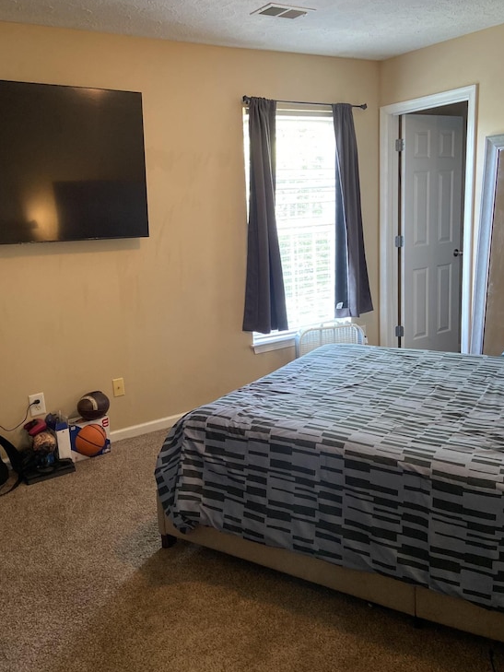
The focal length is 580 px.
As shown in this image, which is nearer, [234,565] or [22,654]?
[22,654]

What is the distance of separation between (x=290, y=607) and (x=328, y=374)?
1.12 metres

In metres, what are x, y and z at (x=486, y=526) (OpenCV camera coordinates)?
(0.69, 0.56, 1.74)

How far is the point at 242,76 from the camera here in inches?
156

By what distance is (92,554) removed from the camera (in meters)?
2.51

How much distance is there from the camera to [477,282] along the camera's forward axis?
4.11 m

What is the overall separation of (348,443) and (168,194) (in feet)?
7.68

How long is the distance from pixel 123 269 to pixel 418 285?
103 inches

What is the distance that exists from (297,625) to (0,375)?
2.18m

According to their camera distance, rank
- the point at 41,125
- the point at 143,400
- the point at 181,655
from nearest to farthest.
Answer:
1. the point at 181,655
2. the point at 41,125
3. the point at 143,400

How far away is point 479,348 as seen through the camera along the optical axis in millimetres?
4140

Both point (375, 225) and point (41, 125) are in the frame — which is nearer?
point (41, 125)

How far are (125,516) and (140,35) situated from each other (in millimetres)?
2790

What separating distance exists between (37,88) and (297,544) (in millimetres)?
2654

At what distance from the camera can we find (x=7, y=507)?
9.66 ft

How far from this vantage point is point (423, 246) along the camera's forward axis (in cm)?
496

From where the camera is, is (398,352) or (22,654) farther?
(398,352)

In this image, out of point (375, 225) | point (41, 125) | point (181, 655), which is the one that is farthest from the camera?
point (375, 225)

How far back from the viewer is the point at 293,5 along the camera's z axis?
3125 millimetres

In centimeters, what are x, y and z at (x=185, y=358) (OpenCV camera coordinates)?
(-46, 15, 400)

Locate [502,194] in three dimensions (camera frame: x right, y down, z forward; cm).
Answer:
(167, -94, 388)

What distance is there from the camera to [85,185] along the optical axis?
3.31m

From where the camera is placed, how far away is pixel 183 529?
2350mm
